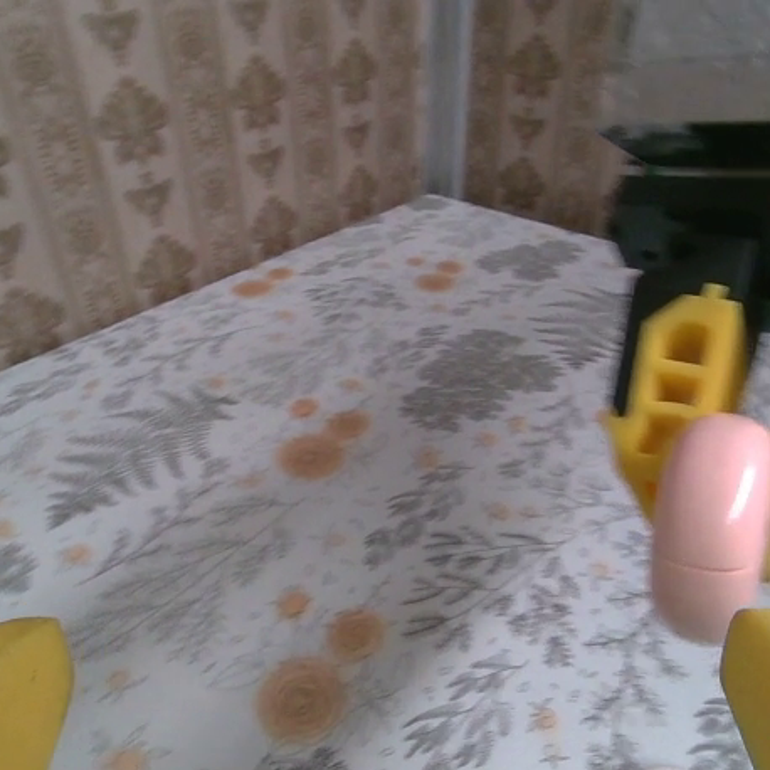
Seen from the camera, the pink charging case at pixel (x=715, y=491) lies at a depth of 0.125m.
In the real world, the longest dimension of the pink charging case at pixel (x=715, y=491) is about 0.047m.
